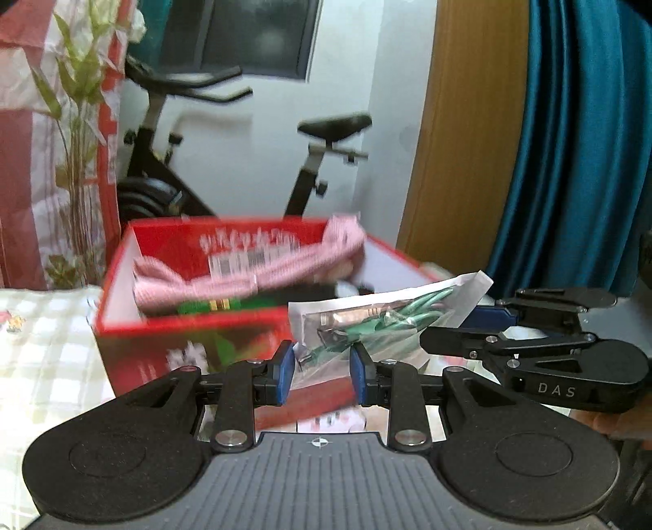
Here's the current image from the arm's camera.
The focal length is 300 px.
Point (272, 428) has a depth from the camera of 24.5 cm.
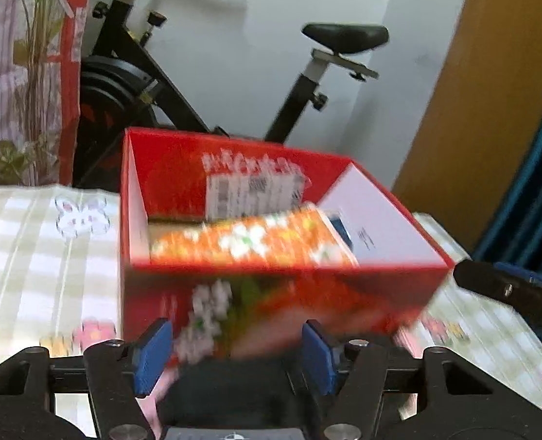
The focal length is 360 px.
Point (392, 385) has a depth from the camera of 9.3 cm.
